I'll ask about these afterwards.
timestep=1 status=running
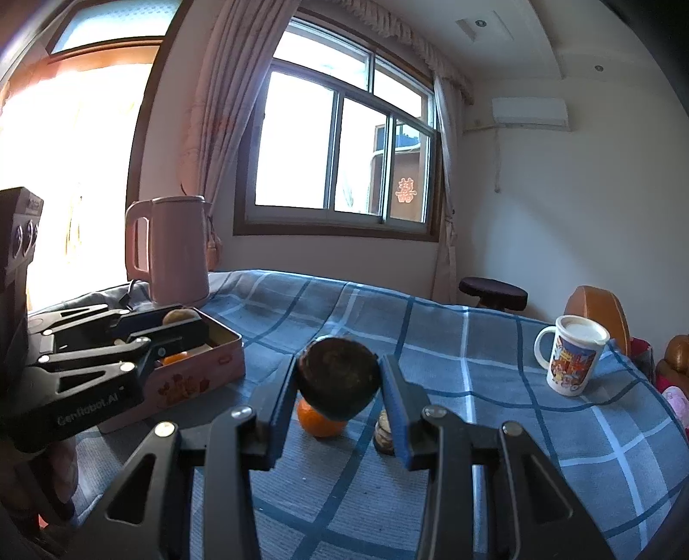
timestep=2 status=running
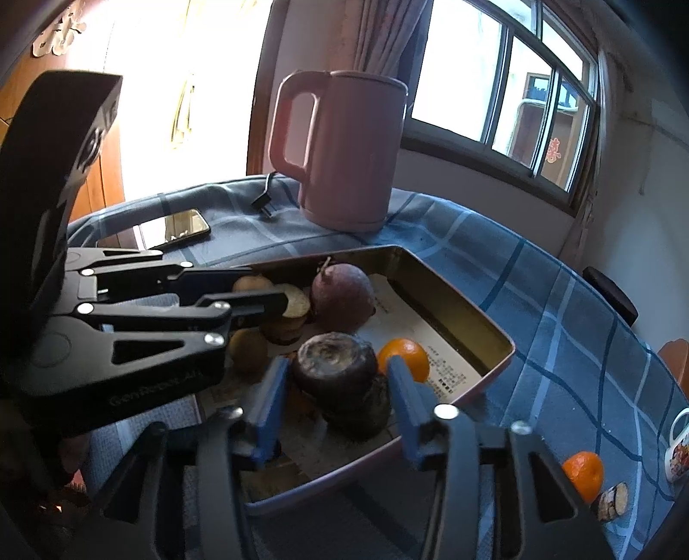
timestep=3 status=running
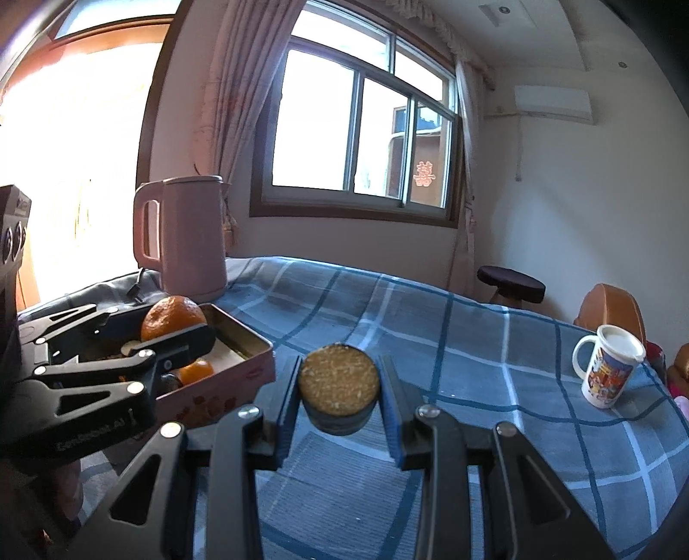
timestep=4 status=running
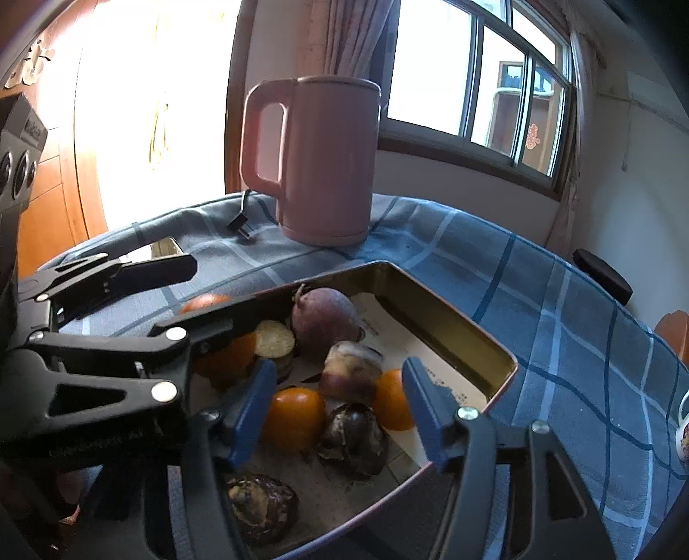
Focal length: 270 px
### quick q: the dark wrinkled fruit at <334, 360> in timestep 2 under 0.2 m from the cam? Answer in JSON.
{"estimate": true}

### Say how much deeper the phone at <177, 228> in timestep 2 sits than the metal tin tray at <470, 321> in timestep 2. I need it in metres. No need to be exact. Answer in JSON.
{"estimate_m": 0.09}

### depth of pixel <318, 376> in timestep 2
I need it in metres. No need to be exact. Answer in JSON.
{"estimate_m": 0.11}

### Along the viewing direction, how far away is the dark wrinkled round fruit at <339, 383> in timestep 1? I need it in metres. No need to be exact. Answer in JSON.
{"estimate_m": 0.11}

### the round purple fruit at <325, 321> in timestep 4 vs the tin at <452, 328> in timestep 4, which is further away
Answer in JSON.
{"estimate": "tin"}

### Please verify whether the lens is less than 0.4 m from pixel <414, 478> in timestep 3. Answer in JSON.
{"estimate": true}

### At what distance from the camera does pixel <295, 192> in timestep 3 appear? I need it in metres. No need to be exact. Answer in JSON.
{"estimate_m": 1.32}

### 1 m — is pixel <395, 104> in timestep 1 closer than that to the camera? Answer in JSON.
{"estimate": false}

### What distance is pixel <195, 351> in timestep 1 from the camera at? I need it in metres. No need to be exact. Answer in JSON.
{"estimate_m": 0.32}

